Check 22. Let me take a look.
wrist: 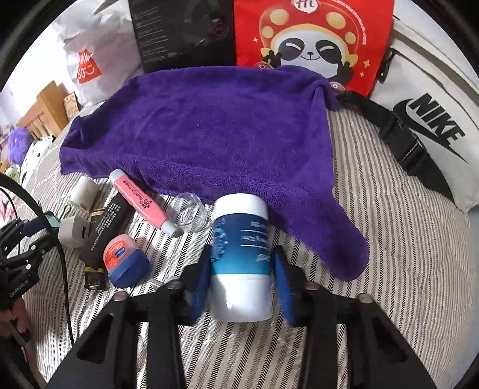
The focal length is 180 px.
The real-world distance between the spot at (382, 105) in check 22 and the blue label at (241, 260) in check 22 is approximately 30.8 cm.
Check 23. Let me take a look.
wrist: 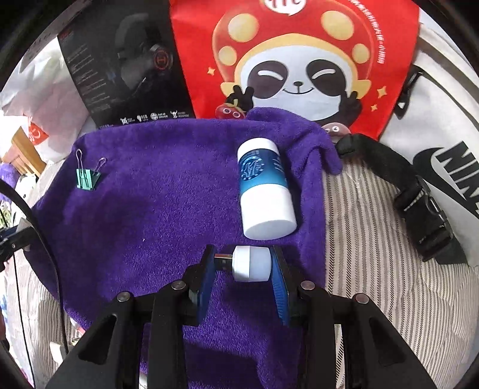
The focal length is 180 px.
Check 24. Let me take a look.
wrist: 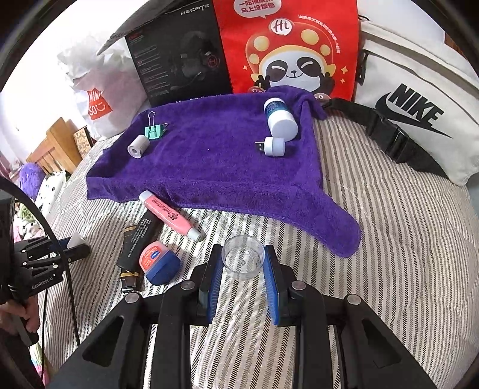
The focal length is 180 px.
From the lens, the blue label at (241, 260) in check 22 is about 9.3 cm away.
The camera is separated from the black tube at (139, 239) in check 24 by 16.3 cm.
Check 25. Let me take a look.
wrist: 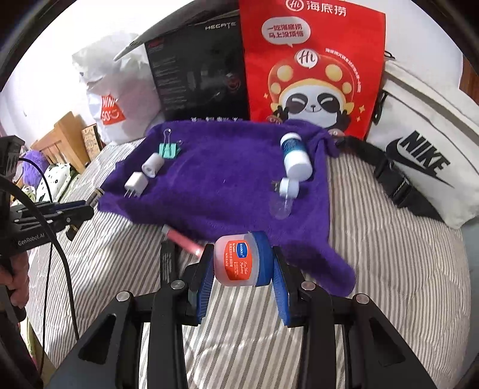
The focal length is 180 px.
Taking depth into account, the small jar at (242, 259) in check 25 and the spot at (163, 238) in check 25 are 15.3 cm apart.
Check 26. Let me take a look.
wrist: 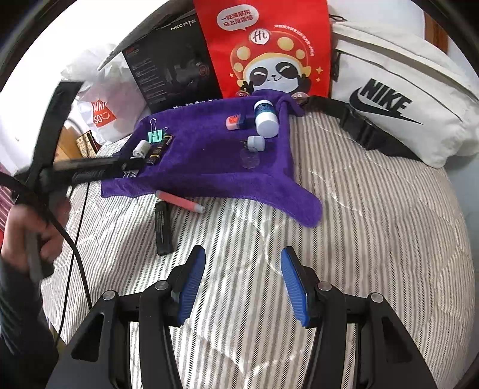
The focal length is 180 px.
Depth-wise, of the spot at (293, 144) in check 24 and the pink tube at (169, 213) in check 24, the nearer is the pink tube at (169, 213) in check 24.
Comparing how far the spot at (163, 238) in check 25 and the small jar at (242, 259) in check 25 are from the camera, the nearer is the small jar at (242, 259) in check 25.
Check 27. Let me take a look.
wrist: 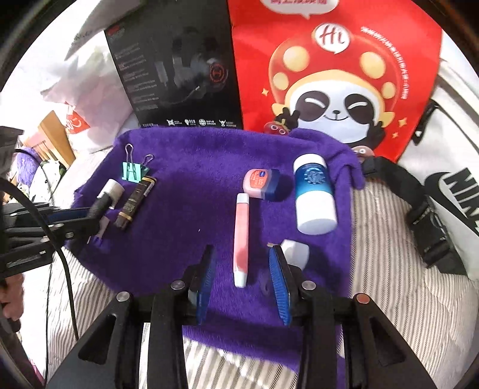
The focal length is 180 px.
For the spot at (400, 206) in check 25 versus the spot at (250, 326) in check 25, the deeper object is the spot at (400, 206) in check 25.
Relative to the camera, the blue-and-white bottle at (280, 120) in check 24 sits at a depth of 20.5 cm.
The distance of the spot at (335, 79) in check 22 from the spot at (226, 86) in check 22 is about 17.2 cm.
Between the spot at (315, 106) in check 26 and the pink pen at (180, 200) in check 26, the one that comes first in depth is the pink pen at (180, 200) in check 26.
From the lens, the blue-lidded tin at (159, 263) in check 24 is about 14.2 cm away.
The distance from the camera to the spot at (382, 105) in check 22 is 19.7 cm.
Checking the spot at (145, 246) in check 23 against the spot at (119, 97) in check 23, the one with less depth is the spot at (145, 246) in check 23.
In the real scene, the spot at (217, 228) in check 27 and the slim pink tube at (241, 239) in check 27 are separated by 3.5 cm, point to point.
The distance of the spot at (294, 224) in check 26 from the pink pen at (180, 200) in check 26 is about 14.5 cm.
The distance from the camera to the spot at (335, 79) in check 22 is 21.1 cm.
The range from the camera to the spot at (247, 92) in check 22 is 23.0 cm.
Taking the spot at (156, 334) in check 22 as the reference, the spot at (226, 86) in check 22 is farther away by 19.1 cm.
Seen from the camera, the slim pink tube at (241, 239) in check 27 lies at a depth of 15.4 cm.
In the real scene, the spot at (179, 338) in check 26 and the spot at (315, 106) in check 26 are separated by 42.1 cm, point to point.
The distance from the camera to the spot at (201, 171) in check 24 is 22.1 cm.
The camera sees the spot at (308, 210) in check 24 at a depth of 14.2 cm.
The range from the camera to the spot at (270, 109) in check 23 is 15.4 cm.
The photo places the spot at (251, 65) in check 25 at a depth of 24.2 cm.
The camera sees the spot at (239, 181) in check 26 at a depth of 20.5 cm.
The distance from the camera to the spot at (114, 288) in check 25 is 17.6 cm.
